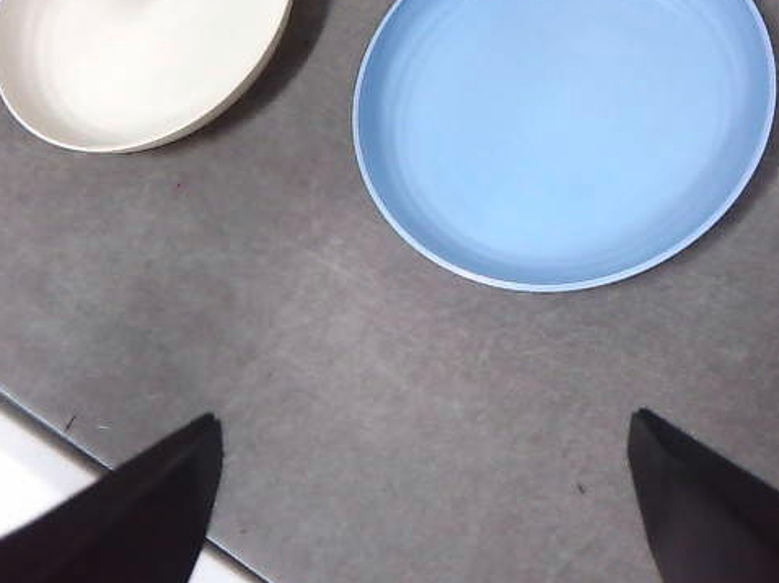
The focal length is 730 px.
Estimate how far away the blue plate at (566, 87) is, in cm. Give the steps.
Real size ~ 19.9 cm
Opposite edges: (354, 102), (774, 102)
Apparent size = 774 - 354 = 420 px
Depth = focal length * real size / apparent size = 730 * 19.9 / 420 = 34.6 cm
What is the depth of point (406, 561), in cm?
33.3
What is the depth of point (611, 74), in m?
0.37
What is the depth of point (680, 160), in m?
0.35
